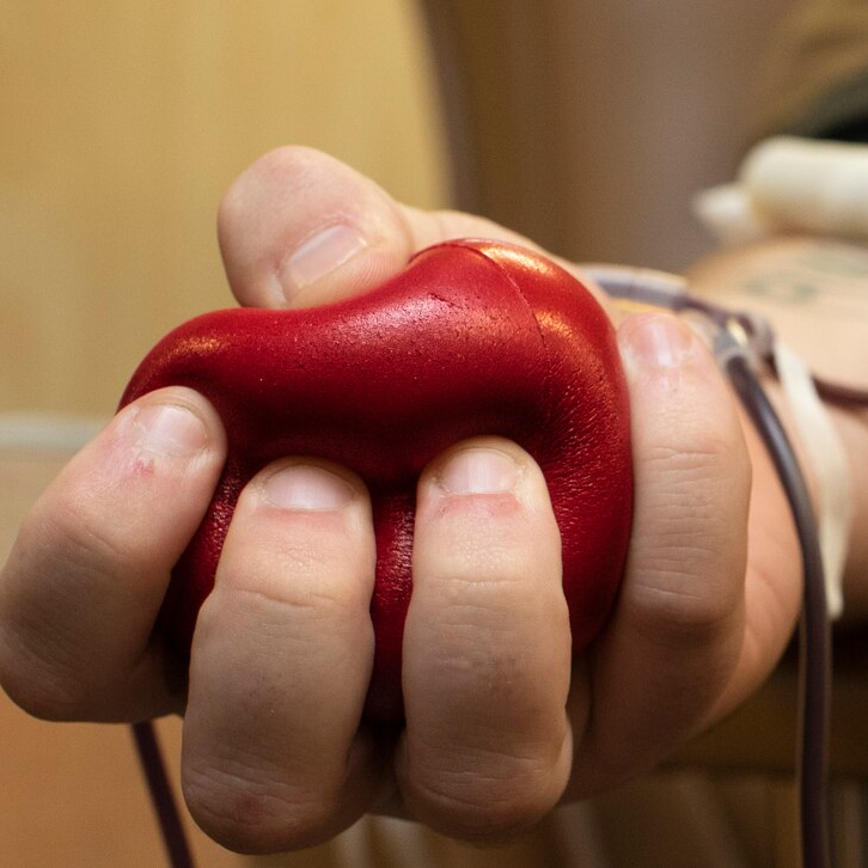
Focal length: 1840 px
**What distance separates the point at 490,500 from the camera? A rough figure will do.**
I'd estimate 9 inches.

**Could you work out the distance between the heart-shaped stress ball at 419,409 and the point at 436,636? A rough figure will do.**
approx 1 inch

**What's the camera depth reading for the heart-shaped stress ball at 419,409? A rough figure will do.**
I'd say 9 inches.

